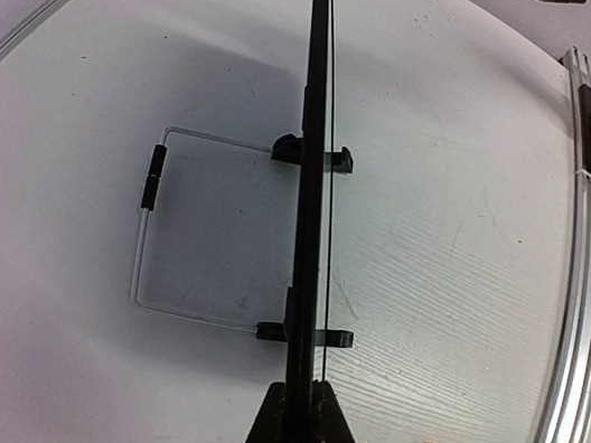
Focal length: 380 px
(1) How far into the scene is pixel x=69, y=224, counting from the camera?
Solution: 0.285 metres
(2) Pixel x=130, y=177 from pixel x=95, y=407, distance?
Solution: 0.193 metres
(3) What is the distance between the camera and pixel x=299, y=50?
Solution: 0.399 metres
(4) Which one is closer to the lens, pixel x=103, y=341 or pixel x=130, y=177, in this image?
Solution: pixel x=103, y=341
